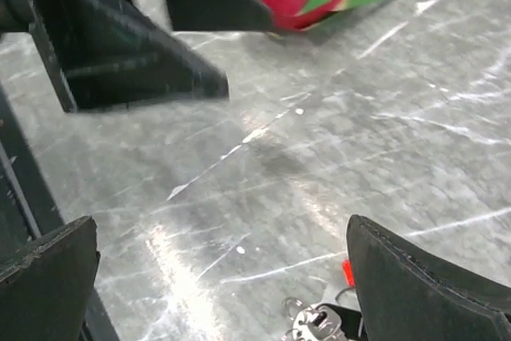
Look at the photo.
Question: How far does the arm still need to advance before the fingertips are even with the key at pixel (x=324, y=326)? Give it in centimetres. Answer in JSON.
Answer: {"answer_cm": 5}

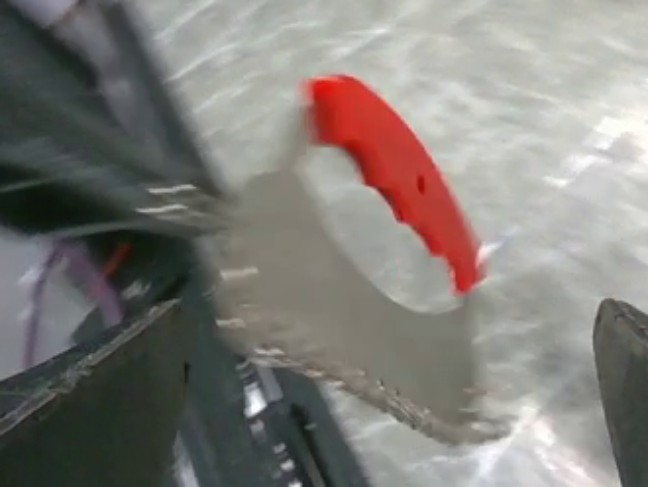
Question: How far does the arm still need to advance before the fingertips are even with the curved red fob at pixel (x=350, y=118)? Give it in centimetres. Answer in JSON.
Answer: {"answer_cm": 9}

